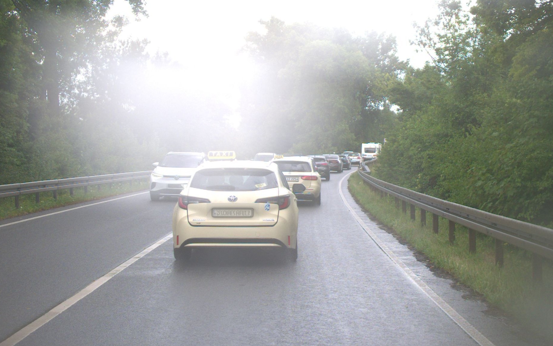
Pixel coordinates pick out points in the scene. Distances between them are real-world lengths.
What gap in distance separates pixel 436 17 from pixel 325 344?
2012 inches

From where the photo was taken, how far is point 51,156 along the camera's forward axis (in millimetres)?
38618

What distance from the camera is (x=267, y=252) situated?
1359 cm

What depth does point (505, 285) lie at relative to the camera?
11.1 m

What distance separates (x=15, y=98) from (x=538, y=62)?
18472mm

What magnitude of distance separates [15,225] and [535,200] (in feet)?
34.9

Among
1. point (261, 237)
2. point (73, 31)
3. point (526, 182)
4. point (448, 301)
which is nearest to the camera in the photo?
point (448, 301)

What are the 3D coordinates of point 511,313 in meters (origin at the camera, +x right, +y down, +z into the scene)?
(2.22, 1.32, 9.70)

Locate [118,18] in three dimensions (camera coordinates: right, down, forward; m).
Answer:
(-11.07, -10.72, 71.82)

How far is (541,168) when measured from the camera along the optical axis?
1638 cm

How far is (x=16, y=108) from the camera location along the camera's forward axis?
33000 mm

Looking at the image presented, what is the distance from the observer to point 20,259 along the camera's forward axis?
14727mm

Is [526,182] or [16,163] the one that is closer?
[526,182]

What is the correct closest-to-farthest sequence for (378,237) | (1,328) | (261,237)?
(1,328), (261,237), (378,237)

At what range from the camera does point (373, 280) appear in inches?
503

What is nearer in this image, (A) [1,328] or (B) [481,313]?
(A) [1,328]

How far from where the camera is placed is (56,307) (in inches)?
404

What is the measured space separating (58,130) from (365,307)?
33541mm

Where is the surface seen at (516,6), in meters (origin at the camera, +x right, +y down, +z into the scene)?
(4.47, -3.07, 19.17)

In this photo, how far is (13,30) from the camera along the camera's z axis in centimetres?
3157

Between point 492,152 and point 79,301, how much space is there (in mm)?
11810

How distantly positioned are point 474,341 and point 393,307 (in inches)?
80.0

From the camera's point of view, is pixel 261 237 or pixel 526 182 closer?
pixel 261 237
